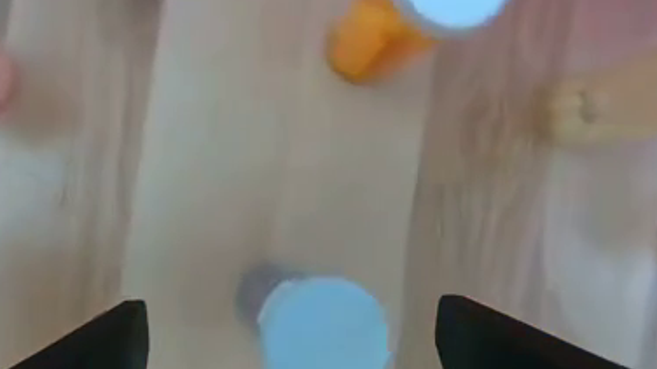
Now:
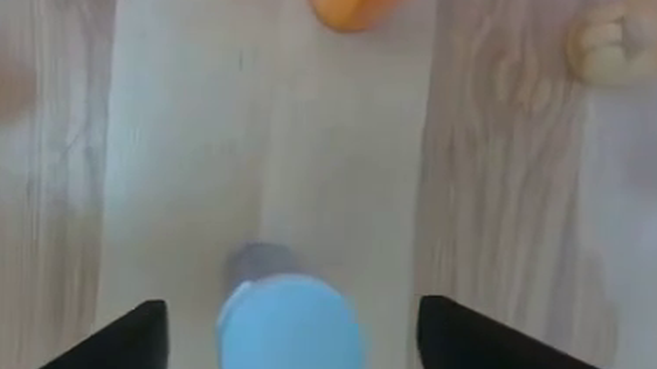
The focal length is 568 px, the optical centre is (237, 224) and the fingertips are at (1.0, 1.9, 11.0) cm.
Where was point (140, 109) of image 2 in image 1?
[171, 136]
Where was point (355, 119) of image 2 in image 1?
[359, 160]
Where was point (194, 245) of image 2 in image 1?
[210, 262]
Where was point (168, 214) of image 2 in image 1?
[189, 231]
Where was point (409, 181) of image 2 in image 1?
[403, 217]
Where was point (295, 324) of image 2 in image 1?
[330, 318]
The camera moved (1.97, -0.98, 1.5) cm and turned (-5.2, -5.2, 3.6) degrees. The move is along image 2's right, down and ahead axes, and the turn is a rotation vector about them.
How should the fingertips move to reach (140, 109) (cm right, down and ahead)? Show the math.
Match in image 1: (171, 136)
Lens distortion: small
Corrected for the turn = (171, 136) rotated by (5.2, 5.2, -3.6) degrees = (215, 86)
Shift in x = 215 − 140 = 75 px
Pixels from centre = 215 − 237 = -22 px
Depth = (focal length × move right − pixels from centre × move ahead) ÷ shift = (568 × 1.97 − (-22) × 1.5) ÷ 75 = (1118.96 − (-33)) ÷ 75 = 1151.96 ÷ 75 = 15.4 cm
Right of the camera = (x − centre x) × depth ÷ focal length = (140 − 237) × 15.4 ÷ 568 = -2.6 cm
Down from the camera = (y − centre y) × depth ÷ focal length = (109 − 224) × 15.4 ÷ 568 = -3.1 cm
Offset = (right, down, depth) − fingertips = (-2.6, -3.1, 15.4) − (1.0, 1.9, 11.0) = (-3.6, -5.0, 4.4) cm
Is that point where the fingertips would close? no
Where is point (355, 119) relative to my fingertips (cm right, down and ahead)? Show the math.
Match in image 1: (359, 160)
Lens distortion: small
Corrected for the turn = (359, 160) rotated by (5.2, 5.2, -3.6) degrees = (410, 95)
Shift in x = 410 − 355 = 55 px
Pixels from centre = 410 − 237 = 173 px
Depth = (focal length × move right − pixels from centre × move ahead) ÷ shift = (568 × 1.97 − 173 × 1.5) ÷ 55 = (1118.96 − 259.5) ÷ 55 = 859.46 ÷ 55 = 15.6 cm
Right of the camera = (x − centre x) × depth ÷ focal length = (355 − 237) × 15.6 ÷ 568 = 3.2 cm
Down from the camera = (y − centre y) × depth ÷ focal length = (119 − 224) × 15.6 ÷ 568 = -2.9 cm
Offset = (right, down, depth) − fingertips = (3.2, -2.9, 15.6) − (1.0, 1.9, 11.0) = (2.2, -4.8, 4.6) cm
Is that point where the fingertips would close? no
